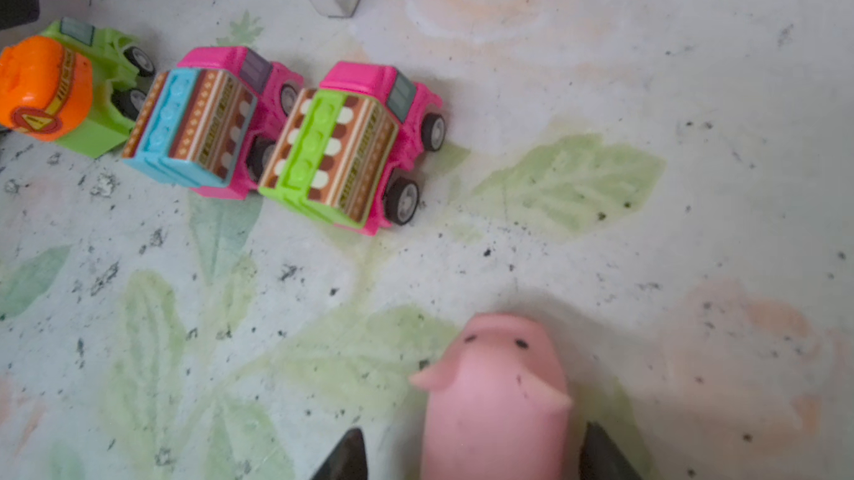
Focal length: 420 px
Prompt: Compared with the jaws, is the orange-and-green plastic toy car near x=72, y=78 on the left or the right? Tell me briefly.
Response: That's left.

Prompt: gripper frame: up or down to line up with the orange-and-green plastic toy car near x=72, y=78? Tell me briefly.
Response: Shift up.

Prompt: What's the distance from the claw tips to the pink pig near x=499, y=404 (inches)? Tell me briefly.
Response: I estimate 0.8 inches.

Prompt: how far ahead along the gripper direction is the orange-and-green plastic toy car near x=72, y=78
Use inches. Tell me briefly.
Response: It's 3.3 inches.

